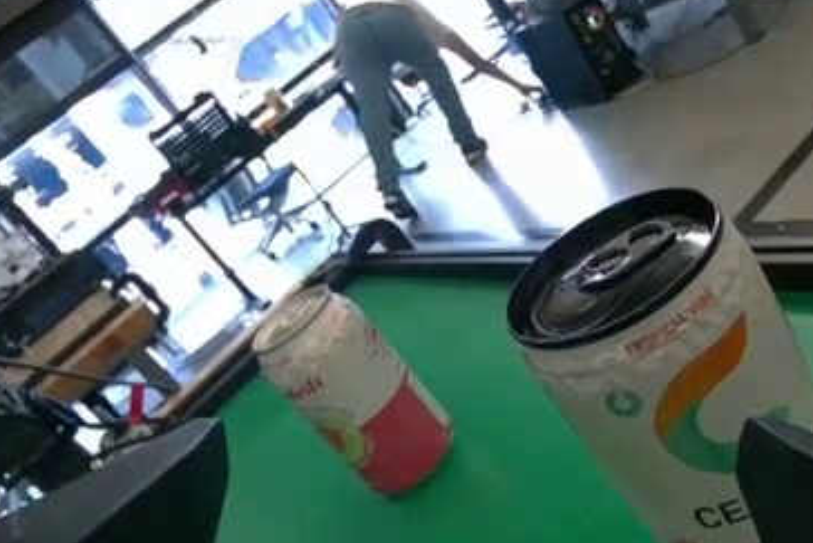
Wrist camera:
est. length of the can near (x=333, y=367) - 13.4 centimeters
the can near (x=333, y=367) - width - 6.1 centimeters
